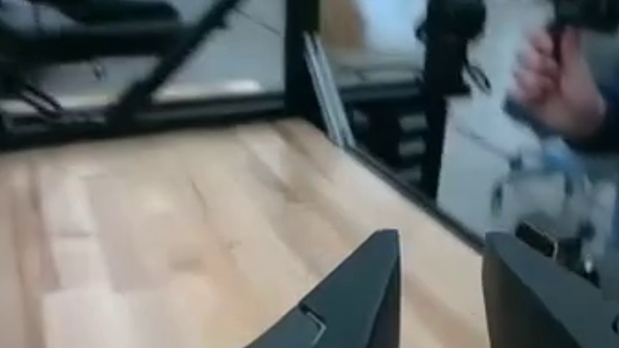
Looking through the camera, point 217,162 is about 0.66 m away.
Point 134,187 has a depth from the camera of 0.61 m.
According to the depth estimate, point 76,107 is 0.69 m from the camera.
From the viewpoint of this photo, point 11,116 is 0.66 m away.
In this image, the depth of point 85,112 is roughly 0.70 m.
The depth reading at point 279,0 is 0.72 m.
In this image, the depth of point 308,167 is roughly 0.66 m.
